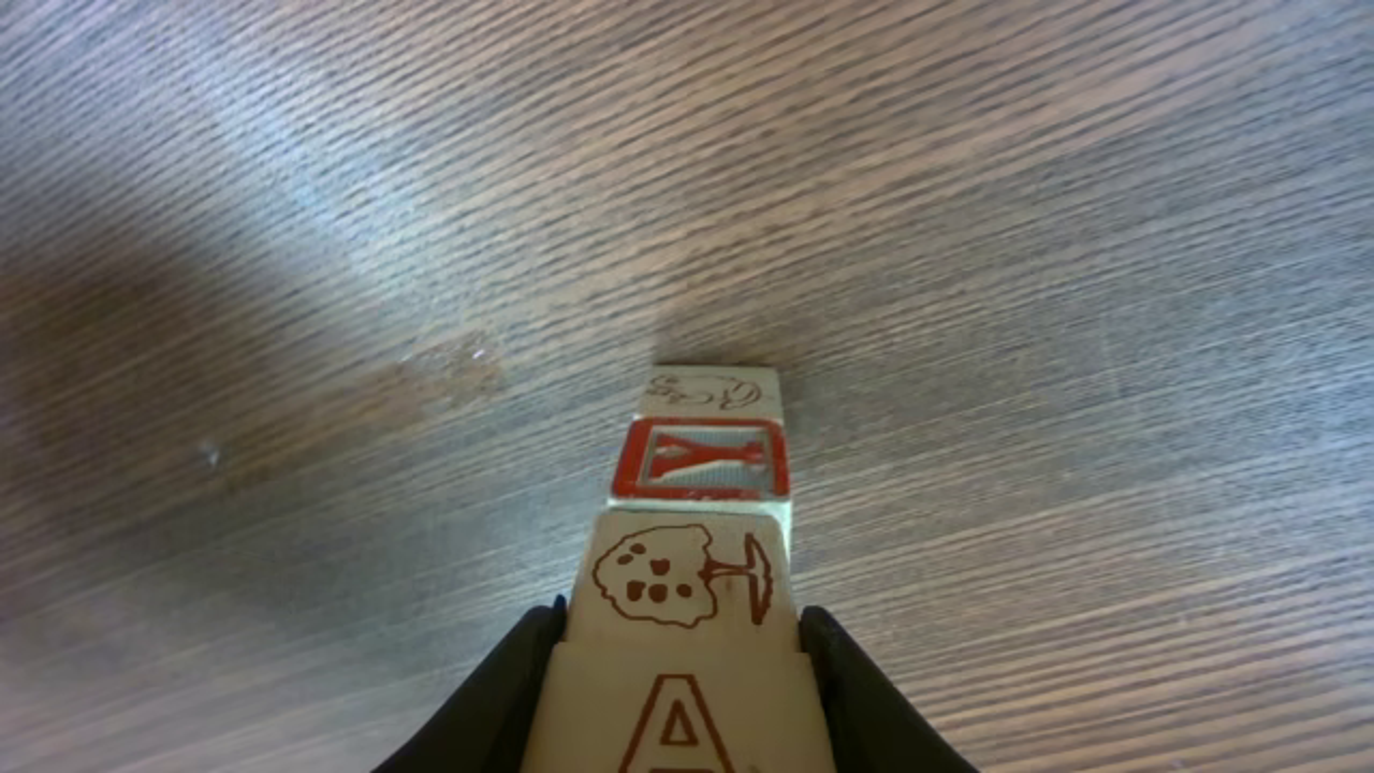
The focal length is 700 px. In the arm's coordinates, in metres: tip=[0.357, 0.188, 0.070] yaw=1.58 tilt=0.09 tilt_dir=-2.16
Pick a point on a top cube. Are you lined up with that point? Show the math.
Top cube: pixel (694, 389)
Spot straight below the gripper: (706, 404)
Gap right in the image: about -0.002 m
Gap up in the image: about 0.010 m
Image right, in the arm's axes = (cos(yaw), sin(yaw)) = (cos(1.58), sin(1.58)) = (-0.009, 1.000)
Image up, in the arm's axes = (-sin(yaw), cos(yaw)) = (-1.000, -0.009)
Move = gap right * image right + gap up * image up = -0.002 * (-0.009, 1.000) + 0.010 * (-1.000, -0.009) = (-0.010, -0.002) m
Goal = tip + move = (0.357, 0.188) + (-0.010, -0.002) = (0.347, 0.186) m
Distance to move = sqrt((-0.010)^2 + (-0.002)^2) = 0.010 m
Lined up (within 0.02 m)? 0.010 < 0.02, so yes
